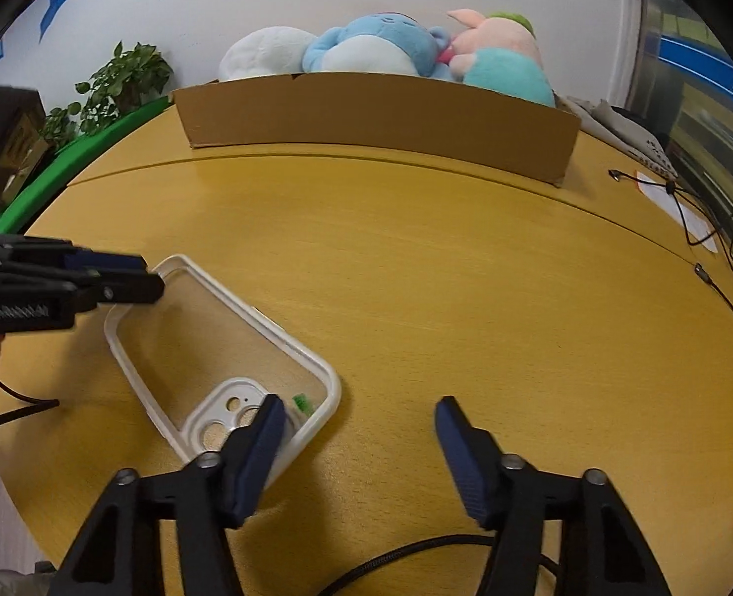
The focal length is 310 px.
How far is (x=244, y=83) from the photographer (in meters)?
0.238

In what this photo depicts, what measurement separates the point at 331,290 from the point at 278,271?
3.7 centimetres

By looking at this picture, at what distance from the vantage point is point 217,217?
8.54 inches

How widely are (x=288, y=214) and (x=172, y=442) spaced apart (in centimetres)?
16.7

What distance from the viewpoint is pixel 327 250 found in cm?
18.7

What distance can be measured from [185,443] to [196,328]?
65 millimetres

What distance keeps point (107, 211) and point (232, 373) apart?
30.4cm

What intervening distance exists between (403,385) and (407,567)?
3.12 inches

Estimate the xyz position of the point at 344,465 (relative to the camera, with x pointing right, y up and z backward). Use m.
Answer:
(-0.008, -0.066, -0.107)

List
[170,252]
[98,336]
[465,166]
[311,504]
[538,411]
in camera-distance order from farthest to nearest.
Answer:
[465,166], [170,252], [98,336], [538,411], [311,504]

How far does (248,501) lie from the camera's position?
0.207 feet

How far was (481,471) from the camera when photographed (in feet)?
0.228

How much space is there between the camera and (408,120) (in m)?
0.247

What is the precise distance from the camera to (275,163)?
27.3 centimetres

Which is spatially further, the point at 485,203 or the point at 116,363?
the point at 485,203

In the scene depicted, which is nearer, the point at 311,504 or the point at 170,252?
the point at 311,504

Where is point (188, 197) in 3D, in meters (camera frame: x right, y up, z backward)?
(-0.168, 0.099, -0.245)

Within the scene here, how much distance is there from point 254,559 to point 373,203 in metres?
0.226

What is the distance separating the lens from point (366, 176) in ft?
0.815

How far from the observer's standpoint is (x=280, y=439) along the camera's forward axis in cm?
9.9

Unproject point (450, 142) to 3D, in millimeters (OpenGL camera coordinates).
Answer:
(80, 149, -255)

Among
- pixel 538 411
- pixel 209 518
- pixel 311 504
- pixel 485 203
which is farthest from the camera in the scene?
pixel 485 203

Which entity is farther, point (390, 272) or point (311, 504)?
point (390, 272)
